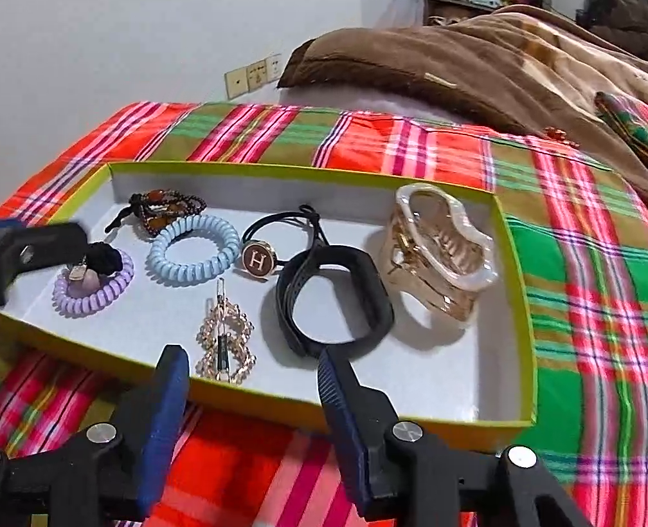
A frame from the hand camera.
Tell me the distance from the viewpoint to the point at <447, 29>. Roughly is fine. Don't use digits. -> twenty-three inches
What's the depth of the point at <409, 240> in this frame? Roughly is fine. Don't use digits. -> eight inches
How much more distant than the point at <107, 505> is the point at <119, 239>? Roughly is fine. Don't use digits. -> seven inches
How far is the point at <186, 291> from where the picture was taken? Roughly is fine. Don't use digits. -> eight inches
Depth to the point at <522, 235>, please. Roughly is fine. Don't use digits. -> ten inches
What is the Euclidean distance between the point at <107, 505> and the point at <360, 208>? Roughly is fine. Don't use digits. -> nine inches
